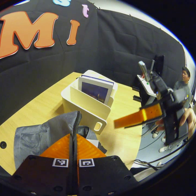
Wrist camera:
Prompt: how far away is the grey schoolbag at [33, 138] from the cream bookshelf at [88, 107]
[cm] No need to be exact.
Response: 33 cm

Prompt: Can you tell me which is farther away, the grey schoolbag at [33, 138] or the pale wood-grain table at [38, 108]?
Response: the pale wood-grain table

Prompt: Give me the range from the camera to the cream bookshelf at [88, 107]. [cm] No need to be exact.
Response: 45 cm

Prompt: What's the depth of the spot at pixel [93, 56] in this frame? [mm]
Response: 1176 mm

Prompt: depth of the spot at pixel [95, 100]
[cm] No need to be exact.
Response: 41 cm

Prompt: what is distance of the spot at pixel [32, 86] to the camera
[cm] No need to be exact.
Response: 44 cm

